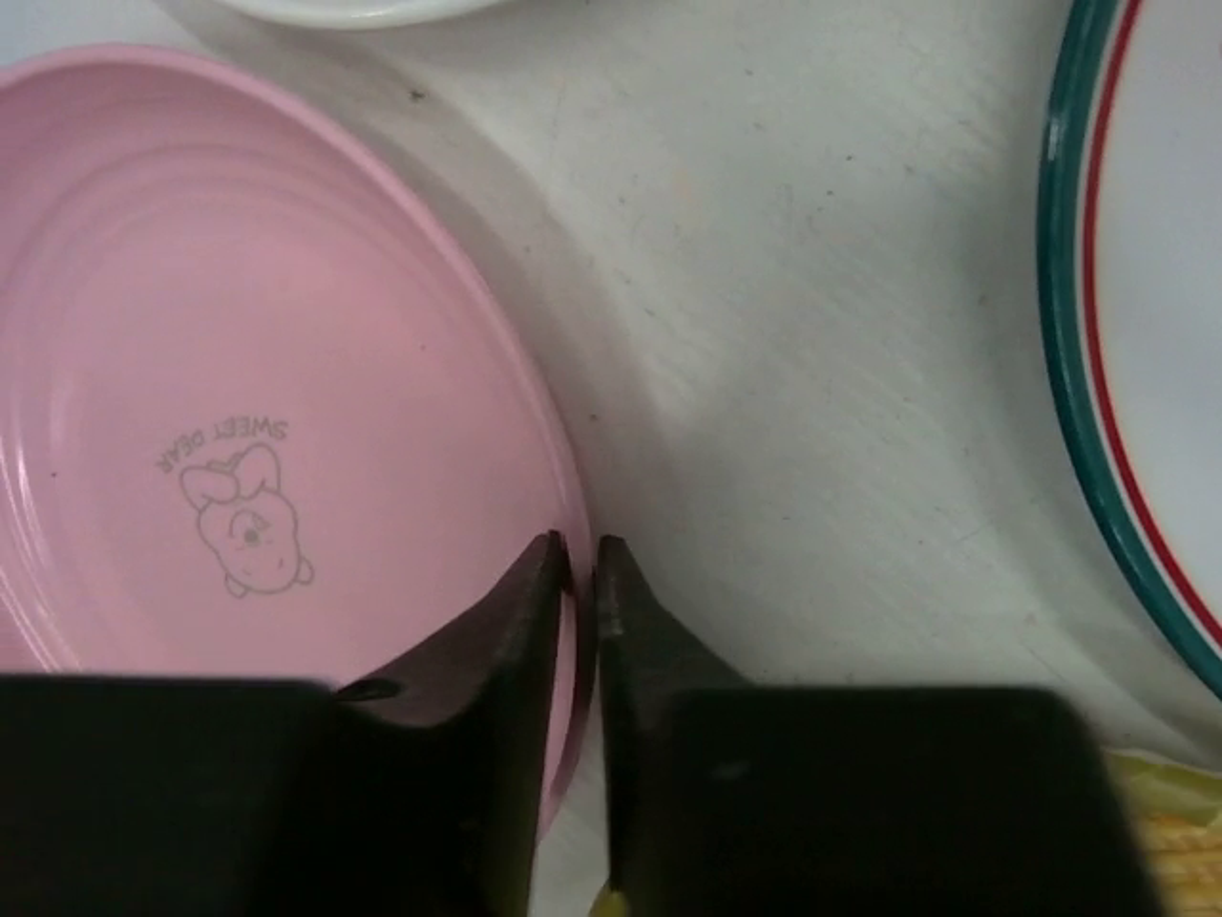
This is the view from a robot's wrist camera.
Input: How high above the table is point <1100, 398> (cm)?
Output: 2.0 cm.
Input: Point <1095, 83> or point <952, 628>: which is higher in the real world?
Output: Point <1095, 83>.
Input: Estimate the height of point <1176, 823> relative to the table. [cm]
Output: 1.9 cm.
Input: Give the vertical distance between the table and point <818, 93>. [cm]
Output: 0.0 cm.
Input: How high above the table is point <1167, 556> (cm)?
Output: 1.9 cm.
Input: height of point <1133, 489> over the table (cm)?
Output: 2.0 cm.
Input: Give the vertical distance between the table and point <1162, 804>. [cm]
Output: 1.9 cm.
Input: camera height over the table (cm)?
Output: 13.3 cm.
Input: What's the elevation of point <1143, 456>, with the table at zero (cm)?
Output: 1.6 cm.
